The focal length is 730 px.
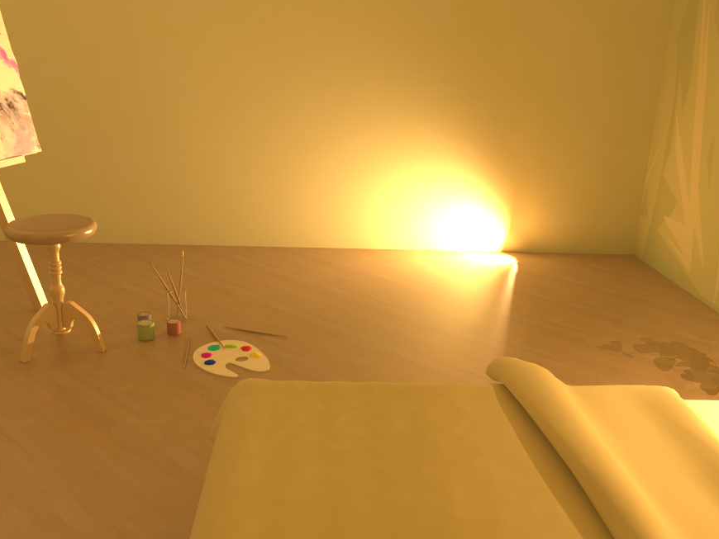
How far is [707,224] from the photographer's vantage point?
13.1 ft

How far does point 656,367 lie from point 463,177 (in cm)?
192

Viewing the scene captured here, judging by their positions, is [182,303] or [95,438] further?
[182,303]

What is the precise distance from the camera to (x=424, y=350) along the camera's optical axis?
3.24m

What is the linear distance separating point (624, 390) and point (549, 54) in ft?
9.90

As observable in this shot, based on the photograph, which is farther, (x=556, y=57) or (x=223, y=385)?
(x=556, y=57)

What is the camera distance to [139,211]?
4624 mm

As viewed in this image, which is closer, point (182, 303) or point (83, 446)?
point (83, 446)

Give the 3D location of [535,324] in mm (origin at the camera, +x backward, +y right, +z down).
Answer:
(-3592, 856, 270)

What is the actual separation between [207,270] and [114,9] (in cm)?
162

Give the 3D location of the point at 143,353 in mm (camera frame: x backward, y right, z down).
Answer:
(-3083, -915, 357)

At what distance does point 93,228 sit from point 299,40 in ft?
6.55

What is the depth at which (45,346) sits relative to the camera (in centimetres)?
311

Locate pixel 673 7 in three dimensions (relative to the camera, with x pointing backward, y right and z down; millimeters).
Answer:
(-4428, 1877, -1569)

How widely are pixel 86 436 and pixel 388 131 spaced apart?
2.78m

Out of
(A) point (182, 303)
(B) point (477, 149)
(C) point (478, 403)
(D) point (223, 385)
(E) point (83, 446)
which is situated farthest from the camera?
(B) point (477, 149)

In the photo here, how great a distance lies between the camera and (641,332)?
356 centimetres

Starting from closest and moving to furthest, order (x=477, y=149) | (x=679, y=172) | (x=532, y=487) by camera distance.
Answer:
(x=532, y=487) → (x=679, y=172) → (x=477, y=149)

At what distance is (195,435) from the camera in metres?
2.47

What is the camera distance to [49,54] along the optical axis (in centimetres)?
431

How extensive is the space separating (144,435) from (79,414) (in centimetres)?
29

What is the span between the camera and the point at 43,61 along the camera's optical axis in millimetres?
4322

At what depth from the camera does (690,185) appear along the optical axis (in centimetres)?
419
